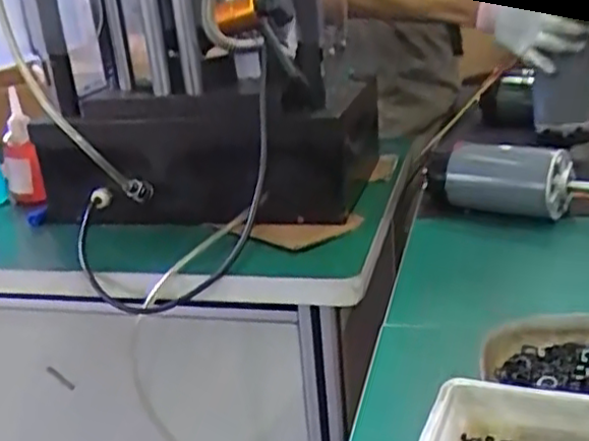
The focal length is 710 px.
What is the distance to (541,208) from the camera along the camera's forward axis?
0.798 meters

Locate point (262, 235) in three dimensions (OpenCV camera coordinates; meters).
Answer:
(-0.036, 0.017, 0.804)

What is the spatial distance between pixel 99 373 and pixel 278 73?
408mm

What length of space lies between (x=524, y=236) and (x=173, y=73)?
0.449 metres

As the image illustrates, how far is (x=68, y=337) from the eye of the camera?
0.841 metres

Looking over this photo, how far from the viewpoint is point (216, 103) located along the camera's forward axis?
803 millimetres

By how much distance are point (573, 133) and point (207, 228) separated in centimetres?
49.2

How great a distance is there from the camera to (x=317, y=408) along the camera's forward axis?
2.688 feet

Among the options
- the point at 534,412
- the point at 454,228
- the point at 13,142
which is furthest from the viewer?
the point at 13,142

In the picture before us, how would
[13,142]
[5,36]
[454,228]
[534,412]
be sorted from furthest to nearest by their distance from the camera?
[13,142] > [454,228] > [5,36] > [534,412]

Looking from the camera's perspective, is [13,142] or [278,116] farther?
[13,142]

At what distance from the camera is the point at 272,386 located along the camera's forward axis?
0.821m

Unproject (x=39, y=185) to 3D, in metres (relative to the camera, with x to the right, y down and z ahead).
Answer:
(-0.354, -0.049, 0.988)

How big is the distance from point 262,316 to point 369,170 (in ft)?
1.328

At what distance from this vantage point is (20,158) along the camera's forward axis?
98.7 cm

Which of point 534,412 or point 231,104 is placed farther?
point 231,104

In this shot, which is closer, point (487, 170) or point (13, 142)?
point (487, 170)

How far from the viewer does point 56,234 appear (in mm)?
888

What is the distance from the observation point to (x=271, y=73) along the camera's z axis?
815 millimetres

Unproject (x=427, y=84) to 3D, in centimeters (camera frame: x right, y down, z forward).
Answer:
(23.1, -23.6, 121.9)

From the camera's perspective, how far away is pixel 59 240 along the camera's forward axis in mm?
884

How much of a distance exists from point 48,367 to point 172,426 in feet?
0.565

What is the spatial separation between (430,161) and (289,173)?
18.1 cm
